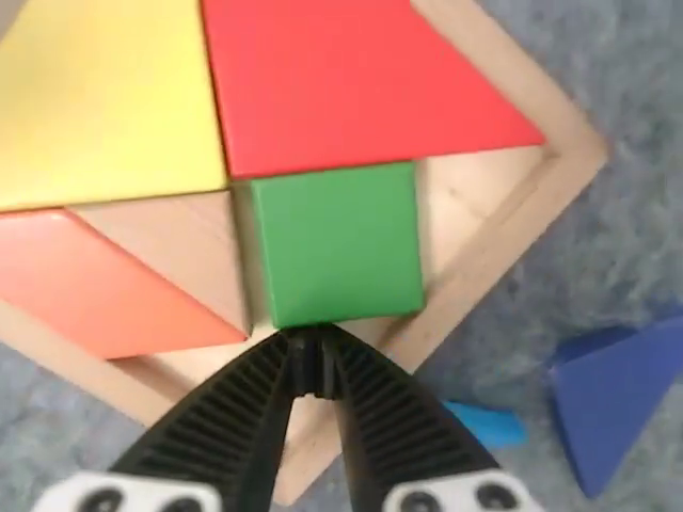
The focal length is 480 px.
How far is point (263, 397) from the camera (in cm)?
9.6
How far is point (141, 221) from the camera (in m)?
0.10
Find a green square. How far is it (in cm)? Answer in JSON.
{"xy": [335, 239], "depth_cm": 10.9}
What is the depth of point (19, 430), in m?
0.12
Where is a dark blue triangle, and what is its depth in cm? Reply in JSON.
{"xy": [624, 395], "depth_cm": 12.6}
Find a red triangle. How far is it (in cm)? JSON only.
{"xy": [343, 75], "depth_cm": 10.0}
